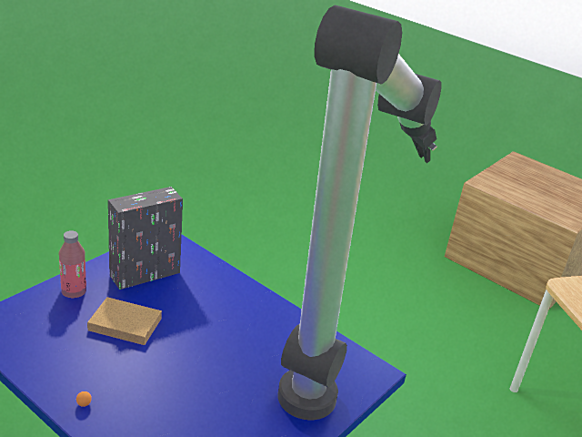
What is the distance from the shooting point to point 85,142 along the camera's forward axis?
372.2 centimetres

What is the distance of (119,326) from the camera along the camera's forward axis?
1.562 m

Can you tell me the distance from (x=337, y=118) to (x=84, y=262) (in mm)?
792

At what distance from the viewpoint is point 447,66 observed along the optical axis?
208.67 inches

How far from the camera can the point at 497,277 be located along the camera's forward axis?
3.057m

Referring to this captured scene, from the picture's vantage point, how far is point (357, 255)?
10.298 feet

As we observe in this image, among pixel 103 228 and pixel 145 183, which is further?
pixel 145 183

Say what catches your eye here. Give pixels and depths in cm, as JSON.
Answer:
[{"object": "bottle", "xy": [72, 266], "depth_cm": 161.3}]

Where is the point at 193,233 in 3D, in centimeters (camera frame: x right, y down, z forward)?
(-41.5, 6.4, 314.0)

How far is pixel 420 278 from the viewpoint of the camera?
10.003 ft

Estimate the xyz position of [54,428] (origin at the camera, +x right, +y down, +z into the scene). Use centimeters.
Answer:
(-43.8, 38.8, 136.9)

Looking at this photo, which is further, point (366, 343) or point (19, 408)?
point (366, 343)

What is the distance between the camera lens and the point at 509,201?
2.905 metres

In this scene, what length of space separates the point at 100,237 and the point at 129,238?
1462mm

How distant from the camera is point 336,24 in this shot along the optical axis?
102.6 centimetres

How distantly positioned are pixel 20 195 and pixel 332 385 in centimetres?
222.3

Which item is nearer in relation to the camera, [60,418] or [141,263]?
[60,418]

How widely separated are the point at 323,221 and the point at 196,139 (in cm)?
277.0
